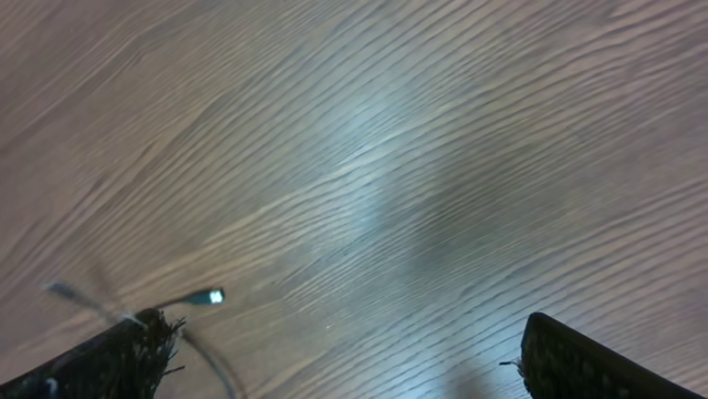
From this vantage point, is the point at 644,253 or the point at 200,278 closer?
the point at 644,253

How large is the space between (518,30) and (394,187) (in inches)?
7.05

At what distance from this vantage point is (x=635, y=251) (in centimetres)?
32.2

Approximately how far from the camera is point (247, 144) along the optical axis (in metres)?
0.367

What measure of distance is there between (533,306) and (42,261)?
54.6cm

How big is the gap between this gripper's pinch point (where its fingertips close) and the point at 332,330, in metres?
0.298

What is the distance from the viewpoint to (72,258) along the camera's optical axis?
414 millimetres

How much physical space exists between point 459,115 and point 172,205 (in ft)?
1.022

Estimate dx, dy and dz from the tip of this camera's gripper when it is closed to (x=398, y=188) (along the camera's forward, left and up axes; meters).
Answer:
(0.254, -0.047, 0.043)

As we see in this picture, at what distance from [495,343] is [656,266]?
0.159 meters

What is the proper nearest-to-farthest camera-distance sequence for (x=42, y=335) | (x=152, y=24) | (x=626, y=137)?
(x=626, y=137) < (x=152, y=24) < (x=42, y=335)

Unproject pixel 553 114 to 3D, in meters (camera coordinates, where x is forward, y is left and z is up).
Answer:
(0.321, -0.183, 0.075)

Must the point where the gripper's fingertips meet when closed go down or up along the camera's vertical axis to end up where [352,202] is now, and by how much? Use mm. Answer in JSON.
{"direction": "up", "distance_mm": 30}

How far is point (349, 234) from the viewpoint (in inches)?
14.19

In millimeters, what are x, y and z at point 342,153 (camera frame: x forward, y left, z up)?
(353, 8, 43)

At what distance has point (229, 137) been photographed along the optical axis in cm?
37.0

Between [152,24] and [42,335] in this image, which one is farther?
[42,335]

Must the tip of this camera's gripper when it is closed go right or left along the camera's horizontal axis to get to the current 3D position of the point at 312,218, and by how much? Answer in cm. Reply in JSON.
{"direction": "left", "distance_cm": 3.8}

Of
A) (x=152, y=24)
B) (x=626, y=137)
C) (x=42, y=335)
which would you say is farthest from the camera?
(x=42, y=335)

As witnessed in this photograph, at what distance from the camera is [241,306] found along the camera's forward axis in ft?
1.268

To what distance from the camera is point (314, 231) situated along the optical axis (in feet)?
1.199

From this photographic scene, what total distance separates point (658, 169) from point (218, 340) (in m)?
0.463

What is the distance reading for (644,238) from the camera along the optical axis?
0.320m

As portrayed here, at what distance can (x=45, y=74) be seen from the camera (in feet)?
1.298

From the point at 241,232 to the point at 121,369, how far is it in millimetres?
313

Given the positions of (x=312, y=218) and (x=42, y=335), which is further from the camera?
(x=42, y=335)

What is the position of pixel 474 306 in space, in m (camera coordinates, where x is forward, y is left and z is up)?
(0.349, -0.120, -0.106)
